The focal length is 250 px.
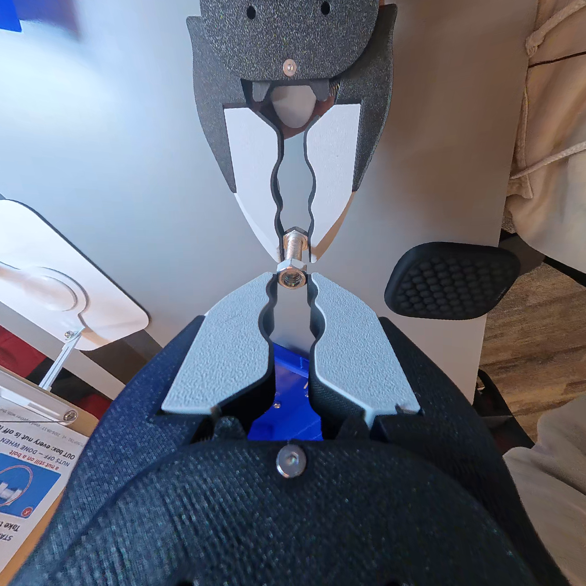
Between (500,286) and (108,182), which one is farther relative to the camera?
(500,286)

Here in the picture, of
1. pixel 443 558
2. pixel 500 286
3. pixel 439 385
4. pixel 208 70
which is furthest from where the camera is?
pixel 500 286

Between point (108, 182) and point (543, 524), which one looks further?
point (108, 182)

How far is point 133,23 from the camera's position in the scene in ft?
0.68

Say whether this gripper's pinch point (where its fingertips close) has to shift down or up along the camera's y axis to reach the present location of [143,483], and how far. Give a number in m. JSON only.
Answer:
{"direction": "down", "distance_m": 0.045}

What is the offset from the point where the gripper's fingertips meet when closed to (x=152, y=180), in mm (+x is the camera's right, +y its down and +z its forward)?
(-160, -119, 136)

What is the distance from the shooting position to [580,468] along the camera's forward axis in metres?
0.17

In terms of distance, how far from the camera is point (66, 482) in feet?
0.88

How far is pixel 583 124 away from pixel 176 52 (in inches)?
14.31

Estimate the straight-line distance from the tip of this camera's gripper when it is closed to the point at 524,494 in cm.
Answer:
21.5

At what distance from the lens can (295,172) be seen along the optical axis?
0.28 metres

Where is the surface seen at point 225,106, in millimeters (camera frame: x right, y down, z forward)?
(-34, -93, 122)

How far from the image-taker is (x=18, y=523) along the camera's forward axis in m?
0.24

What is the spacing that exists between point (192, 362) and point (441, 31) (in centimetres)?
33.2

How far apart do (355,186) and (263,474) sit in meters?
0.14

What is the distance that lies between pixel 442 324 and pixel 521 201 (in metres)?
0.21

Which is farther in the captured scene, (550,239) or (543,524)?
(550,239)

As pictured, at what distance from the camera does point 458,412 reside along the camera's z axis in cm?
6.3

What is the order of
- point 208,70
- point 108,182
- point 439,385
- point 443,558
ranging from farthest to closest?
point 108,182 > point 208,70 > point 439,385 > point 443,558

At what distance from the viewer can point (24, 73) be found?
0.22 meters

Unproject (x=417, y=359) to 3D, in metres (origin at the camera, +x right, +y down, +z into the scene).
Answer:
(0.039, 0.021, 0.078)

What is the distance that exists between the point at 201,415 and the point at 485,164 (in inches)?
14.79

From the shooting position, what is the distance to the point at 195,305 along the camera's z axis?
0.39 meters

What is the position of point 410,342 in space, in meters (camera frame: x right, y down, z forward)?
(0.040, 0.017, 0.084)

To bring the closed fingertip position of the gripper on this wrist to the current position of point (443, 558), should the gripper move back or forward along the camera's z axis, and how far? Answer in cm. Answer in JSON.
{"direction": "back", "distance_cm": 10.6}

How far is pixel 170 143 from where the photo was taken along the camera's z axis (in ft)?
0.85
